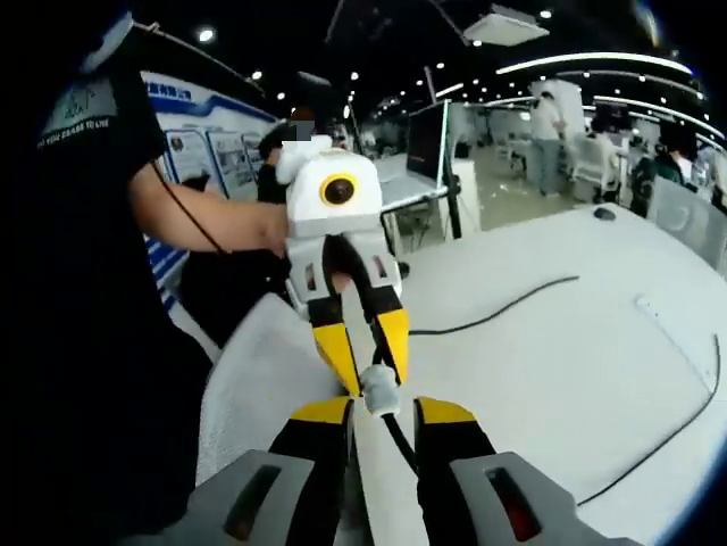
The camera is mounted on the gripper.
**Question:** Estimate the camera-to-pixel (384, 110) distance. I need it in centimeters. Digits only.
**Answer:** 363.6

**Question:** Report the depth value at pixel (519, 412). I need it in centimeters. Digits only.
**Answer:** 23.2

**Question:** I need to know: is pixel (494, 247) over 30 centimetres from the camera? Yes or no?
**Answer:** Yes

